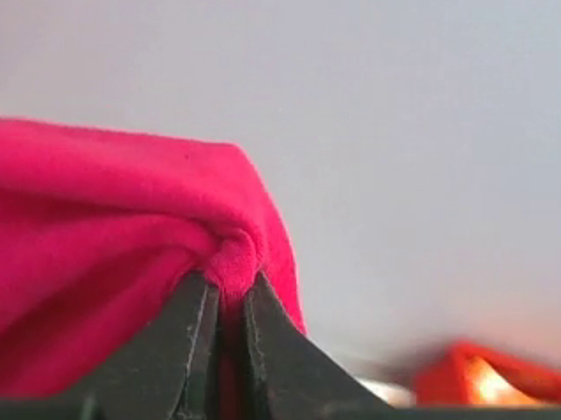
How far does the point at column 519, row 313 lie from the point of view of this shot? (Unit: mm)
704 mm
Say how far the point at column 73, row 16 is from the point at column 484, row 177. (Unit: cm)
29.7 cm
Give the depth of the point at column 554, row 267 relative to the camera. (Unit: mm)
621 mm
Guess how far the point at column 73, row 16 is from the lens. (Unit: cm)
33.1 cm
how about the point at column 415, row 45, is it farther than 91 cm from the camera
no
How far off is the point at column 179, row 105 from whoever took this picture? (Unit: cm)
39.4 cm
